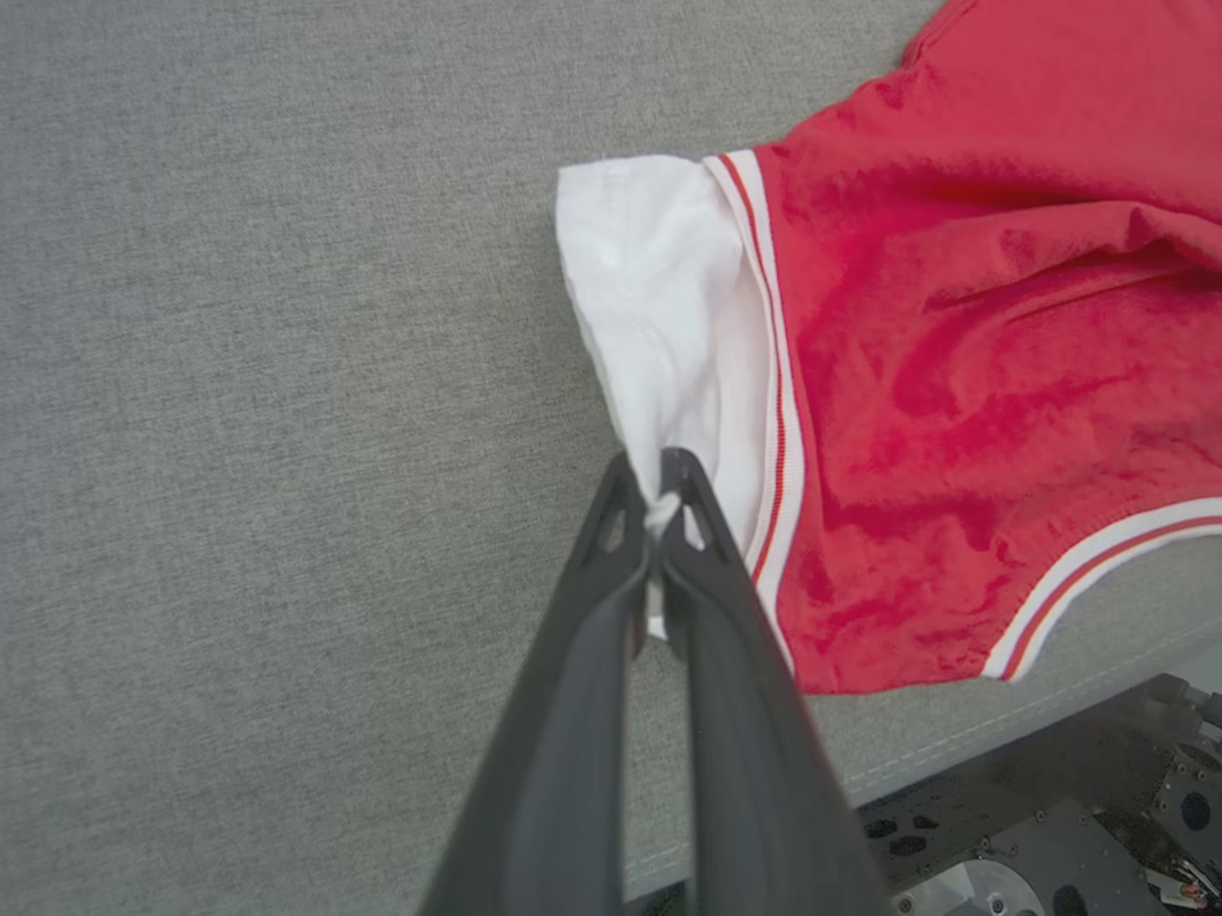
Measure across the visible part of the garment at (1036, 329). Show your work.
Real span ≈ 20.1 cm
Endpoints: (905, 51), (1143, 554)
Apparent span = √((1143 − 905)² + (554 − 51)²) = 556 px
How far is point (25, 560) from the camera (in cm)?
15.6
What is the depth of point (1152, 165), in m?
0.209
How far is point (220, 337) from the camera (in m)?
0.173
